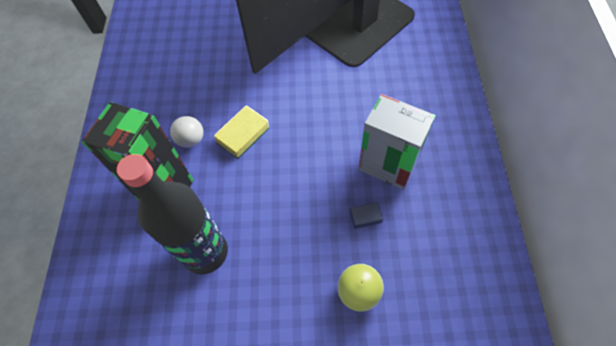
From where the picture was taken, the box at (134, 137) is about 58.9 centimetres away.
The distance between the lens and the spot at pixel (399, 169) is 70.9 centimetres.
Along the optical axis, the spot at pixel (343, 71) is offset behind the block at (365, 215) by 16.5 centimetres.
